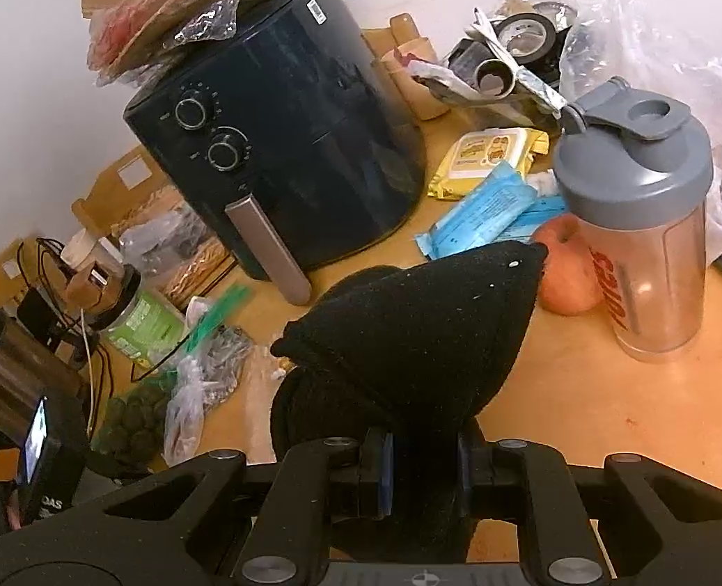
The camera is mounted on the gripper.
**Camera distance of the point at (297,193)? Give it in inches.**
19.7 in.

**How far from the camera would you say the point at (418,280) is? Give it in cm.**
11.4 cm.

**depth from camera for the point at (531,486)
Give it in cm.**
8.3 cm.

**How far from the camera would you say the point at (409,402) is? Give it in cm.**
11.6 cm.

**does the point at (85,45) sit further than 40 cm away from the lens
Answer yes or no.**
Yes.

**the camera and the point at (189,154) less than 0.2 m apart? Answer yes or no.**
No.

